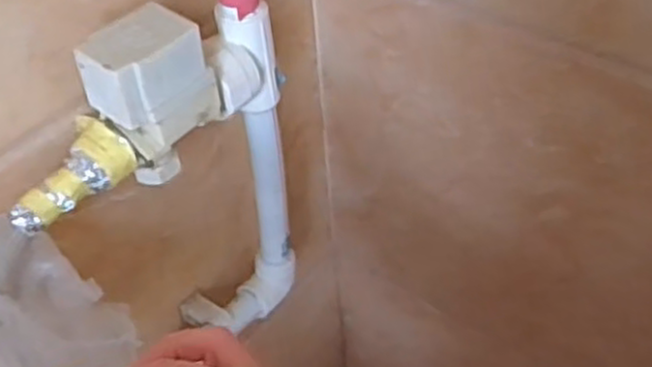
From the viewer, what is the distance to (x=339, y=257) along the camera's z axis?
0.694 meters

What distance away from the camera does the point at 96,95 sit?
1.135 ft

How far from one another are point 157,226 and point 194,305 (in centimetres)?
8.1

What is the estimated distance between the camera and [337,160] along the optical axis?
1.963ft

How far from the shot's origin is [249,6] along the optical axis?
0.377m

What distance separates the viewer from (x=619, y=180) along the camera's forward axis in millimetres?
423

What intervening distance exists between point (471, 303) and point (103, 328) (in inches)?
12.82

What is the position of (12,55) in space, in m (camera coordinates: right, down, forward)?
(-0.138, -0.056, 0.334)

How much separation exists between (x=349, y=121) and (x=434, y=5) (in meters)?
0.143

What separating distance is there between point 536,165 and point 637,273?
0.096m

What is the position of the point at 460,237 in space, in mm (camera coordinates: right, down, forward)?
(103, 42, 559)

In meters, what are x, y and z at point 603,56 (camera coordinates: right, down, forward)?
(0.147, -0.067, 0.380)

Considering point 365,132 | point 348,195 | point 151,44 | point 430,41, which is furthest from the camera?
point 348,195

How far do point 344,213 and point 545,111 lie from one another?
0.826 feet

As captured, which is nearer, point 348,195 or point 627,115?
point 627,115

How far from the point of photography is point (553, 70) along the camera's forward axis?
0.406m

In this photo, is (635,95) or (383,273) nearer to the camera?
(635,95)

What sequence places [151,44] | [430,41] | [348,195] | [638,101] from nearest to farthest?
[151,44], [638,101], [430,41], [348,195]

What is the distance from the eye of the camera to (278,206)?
19.17 inches

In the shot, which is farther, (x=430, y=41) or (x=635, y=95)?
(x=430, y=41)

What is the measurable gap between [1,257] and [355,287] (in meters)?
0.407

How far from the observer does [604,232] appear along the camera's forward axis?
1.501ft

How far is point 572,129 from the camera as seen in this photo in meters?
0.422
